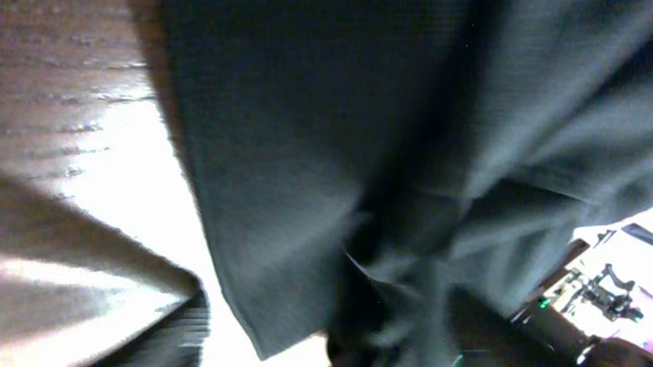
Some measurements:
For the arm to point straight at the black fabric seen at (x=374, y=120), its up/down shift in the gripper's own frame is 0.050 metres up.
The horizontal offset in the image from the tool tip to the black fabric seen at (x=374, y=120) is 0.012 metres right.
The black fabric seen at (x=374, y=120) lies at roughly 0.084 metres from the camera.
